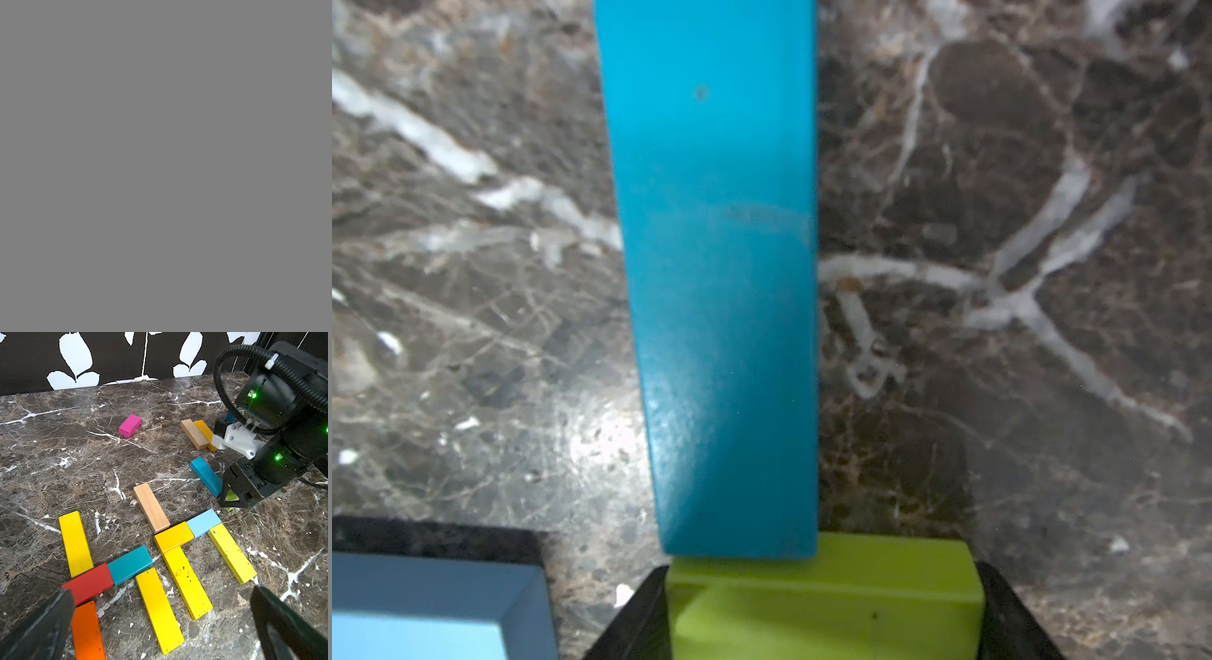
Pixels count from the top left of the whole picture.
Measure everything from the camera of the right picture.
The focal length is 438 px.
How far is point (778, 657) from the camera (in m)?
0.082
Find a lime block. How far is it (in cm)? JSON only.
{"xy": [826, 636], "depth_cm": 8.1}
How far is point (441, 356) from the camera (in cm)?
8.6
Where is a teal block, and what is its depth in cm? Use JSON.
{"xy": [719, 238], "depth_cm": 6.4}
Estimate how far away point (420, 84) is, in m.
0.073
